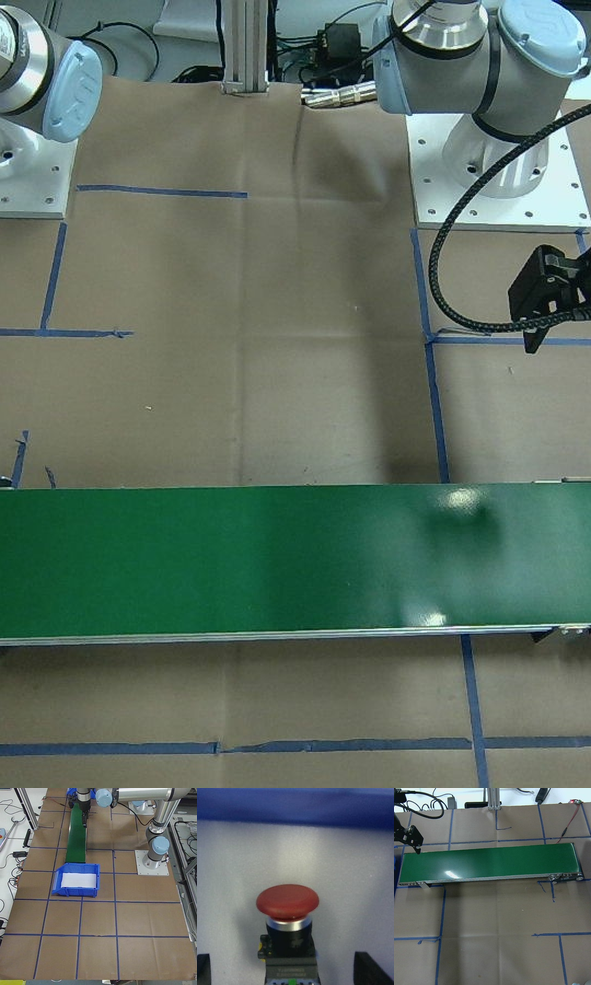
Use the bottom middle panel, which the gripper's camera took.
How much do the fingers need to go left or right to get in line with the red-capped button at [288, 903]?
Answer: 0.3 cm right
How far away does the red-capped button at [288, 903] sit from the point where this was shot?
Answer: about 14.2 cm
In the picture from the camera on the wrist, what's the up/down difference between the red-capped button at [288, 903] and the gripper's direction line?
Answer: 4.1 cm up
